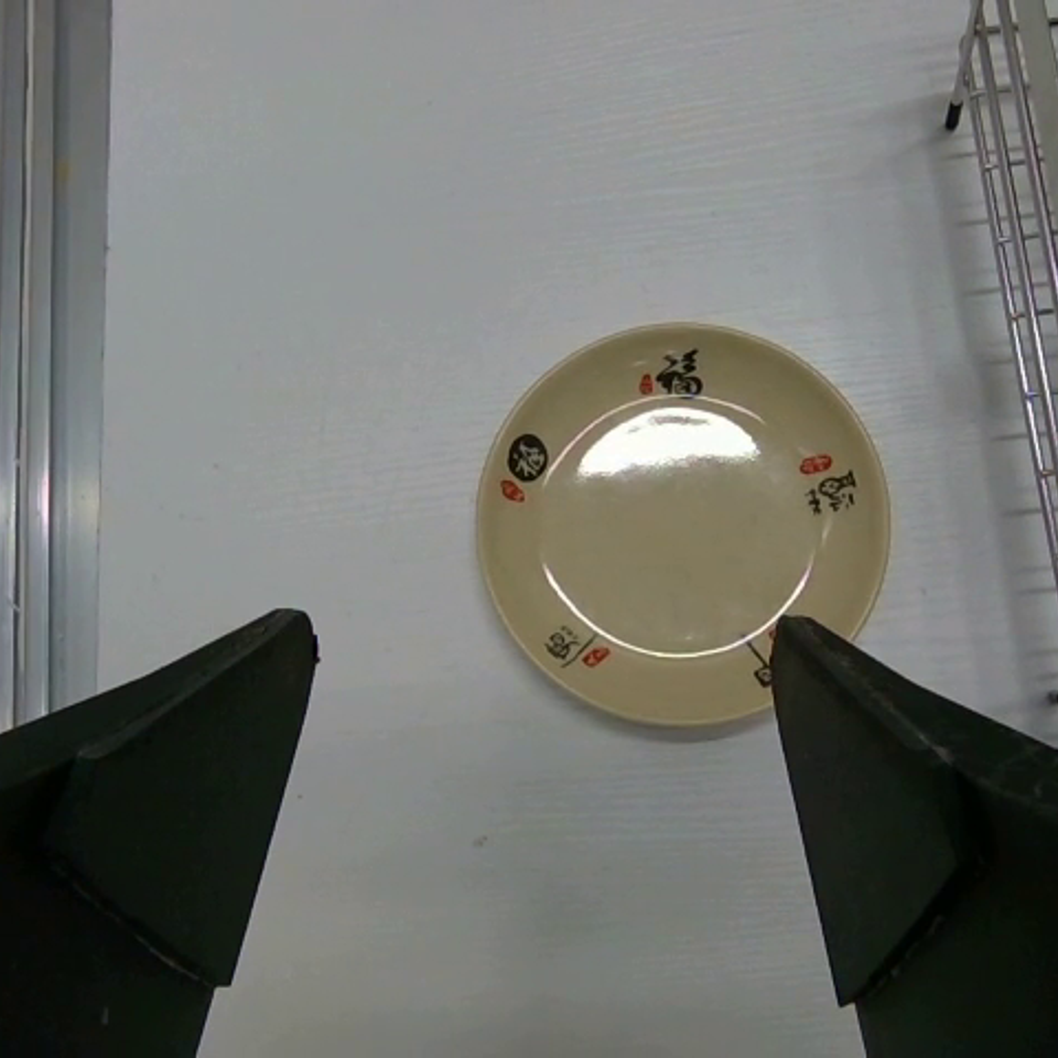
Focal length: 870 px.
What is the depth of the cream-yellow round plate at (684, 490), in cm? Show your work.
Real size ≈ 15.1 cm
Edges: (523, 650), (836, 391)
Size in pixels = √((836 − 523)² + (650 − 391)²) = 406 px
Distance = focal length × real size / size in pixels = 870 × 15.1 / 406 = 32.4 cm
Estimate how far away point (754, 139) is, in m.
0.357
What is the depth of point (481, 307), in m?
0.358
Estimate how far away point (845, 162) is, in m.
0.352
